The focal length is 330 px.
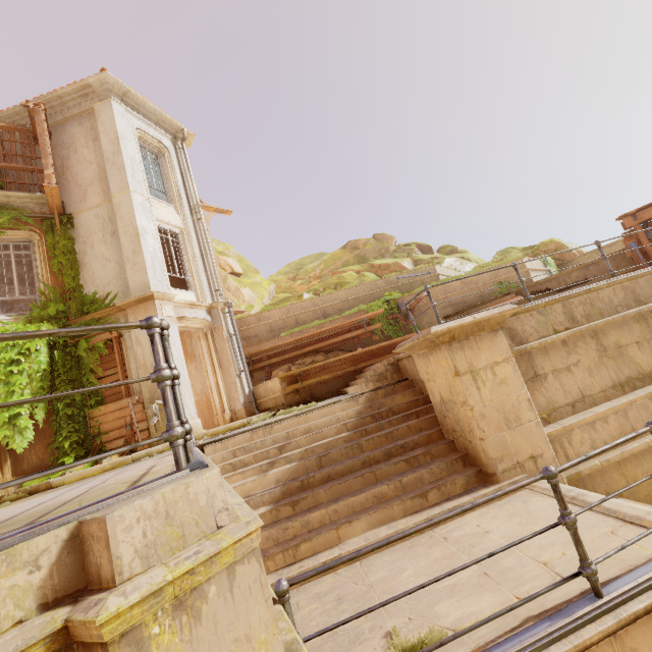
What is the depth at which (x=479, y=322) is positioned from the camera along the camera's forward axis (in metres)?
5.09

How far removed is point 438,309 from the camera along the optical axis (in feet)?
45.7

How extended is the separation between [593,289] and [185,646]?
8.12m

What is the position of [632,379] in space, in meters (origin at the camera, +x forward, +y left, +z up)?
(6.18, -5.80, -1.01)

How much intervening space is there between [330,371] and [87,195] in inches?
413

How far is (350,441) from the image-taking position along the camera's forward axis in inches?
243

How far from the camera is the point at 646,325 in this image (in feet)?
21.4

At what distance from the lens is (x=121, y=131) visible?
11664 millimetres

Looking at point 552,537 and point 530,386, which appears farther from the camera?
point 530,386

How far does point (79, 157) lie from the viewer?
38.4 feet

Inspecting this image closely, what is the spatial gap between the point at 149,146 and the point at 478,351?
48.6 feet

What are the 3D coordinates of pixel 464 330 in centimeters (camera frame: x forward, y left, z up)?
(511, -217, -7)

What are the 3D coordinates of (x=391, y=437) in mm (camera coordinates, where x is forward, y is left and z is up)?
(5996, -1209, -2052)

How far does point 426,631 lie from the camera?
8.70 feet

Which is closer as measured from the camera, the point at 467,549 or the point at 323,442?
the point at 467,549

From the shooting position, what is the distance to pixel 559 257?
54.1ft

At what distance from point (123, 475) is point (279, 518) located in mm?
2254

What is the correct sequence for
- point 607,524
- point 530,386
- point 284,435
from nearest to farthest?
point 607,524 → point 530,386 → point 284,435

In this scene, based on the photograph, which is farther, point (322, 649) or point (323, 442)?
point (323, 442)

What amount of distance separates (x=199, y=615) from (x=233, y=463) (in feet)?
16.2

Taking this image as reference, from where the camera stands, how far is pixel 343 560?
2246 mm

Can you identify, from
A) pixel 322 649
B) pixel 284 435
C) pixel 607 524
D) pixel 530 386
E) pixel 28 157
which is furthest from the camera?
pixel 28 157

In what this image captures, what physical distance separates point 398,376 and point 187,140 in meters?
14.4
